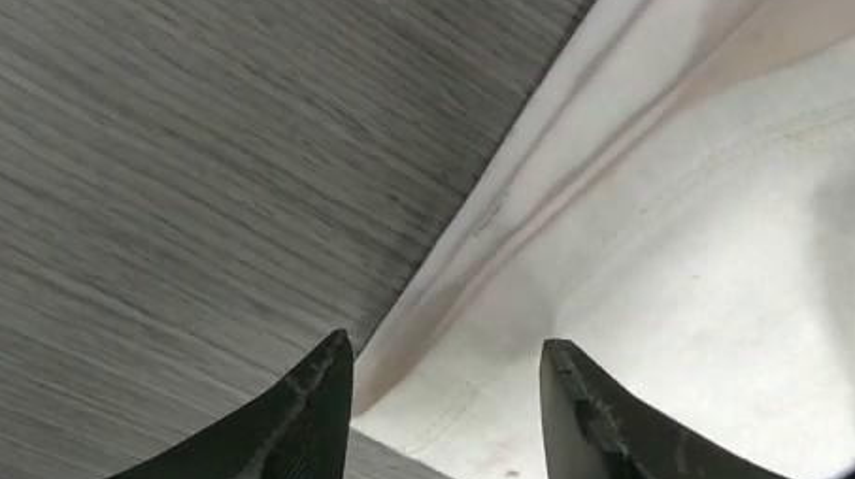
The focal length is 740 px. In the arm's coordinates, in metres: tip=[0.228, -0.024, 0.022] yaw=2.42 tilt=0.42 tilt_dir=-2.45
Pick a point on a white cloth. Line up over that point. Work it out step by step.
White cloth: at (765, 193)
Spot straight below the gripper: (448, 328)
Offset right in the image ≈ 0.058 m
Offset up in the image ≈ 0.034 m
Image right, in the arm's axes = (cos(yaw), sin(yaw)) = (cos(2.42), sin(2.42)) = (-0.751, 0.661)
Image up, in the arm's axes = (-sin(yaw), cos(yaw)) = (-0.661, -0.751)
Move = offset right × image right + offset up × image up = 0.058 × (-0.751, 0.661) + 0.034 × (-0.661, -0.751) = (-0.066, 0.013) m
Goal = tip + move = (0.228, -0.024) + (-0.066, 0.013) = (0.162, -0.011) m
Length of the move = √((-0.066)² + 0.013²) = 0.067 m
Lined up before the move (within 0.02 m)? 0.067 ≥ 0.02, so no
